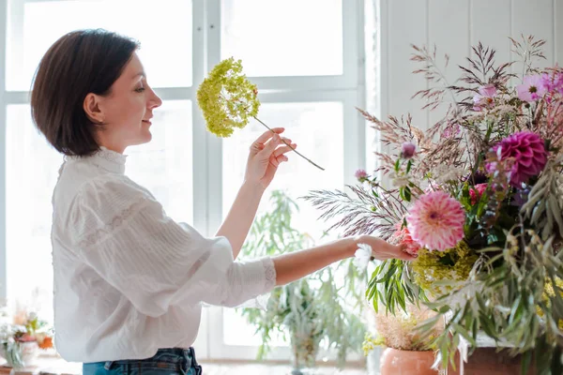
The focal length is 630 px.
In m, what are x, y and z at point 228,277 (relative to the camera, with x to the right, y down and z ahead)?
(-0.10, 0.17, 1.16)

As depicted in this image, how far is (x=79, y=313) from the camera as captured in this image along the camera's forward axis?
125 centimetres

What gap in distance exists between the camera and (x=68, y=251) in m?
1.23

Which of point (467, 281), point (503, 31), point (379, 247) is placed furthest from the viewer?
point (503, 31)

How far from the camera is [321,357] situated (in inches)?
93.8

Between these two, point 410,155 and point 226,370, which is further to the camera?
point 226,370

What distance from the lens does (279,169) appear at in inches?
101

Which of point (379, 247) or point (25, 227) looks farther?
point (25, 227)

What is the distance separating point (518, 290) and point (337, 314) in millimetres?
1403

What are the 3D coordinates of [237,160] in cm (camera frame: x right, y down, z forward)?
(-18, -11, 262)

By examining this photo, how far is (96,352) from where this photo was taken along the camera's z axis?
1230mm

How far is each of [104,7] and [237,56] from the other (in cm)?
64

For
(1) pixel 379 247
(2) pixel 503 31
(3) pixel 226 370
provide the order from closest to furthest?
1. (1) pixel 379 247
2. (2) pixel 503 31
3. (3) pixel 226 370

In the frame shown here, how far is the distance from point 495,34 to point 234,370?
5.12 ft

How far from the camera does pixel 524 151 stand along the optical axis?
1007 millimetres

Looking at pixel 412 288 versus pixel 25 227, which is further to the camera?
pixel 25 227

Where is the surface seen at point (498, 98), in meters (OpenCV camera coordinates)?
(0.42, -0.17, 1.20)

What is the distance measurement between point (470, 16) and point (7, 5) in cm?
194

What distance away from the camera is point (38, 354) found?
243 centimetres

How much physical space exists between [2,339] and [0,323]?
0.20 ft

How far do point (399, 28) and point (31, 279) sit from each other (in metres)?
1.88

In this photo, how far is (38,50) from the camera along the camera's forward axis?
2.79 metres

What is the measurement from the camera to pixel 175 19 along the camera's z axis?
8.82 feet
